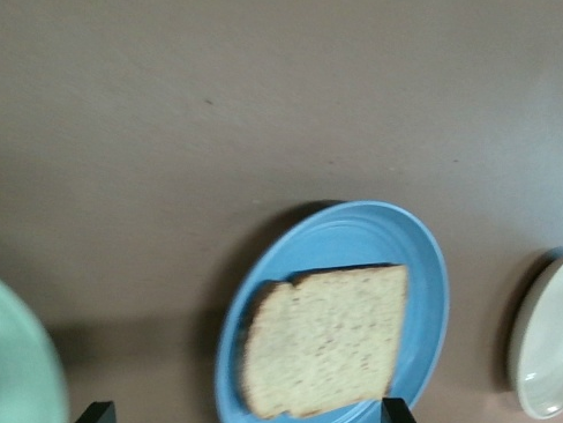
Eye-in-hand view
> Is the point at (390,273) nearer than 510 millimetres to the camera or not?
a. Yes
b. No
a
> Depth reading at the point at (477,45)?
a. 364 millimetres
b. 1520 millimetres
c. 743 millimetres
a
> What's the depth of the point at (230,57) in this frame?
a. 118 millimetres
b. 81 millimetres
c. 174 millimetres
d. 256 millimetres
d
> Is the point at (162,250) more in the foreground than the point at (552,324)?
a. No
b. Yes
b
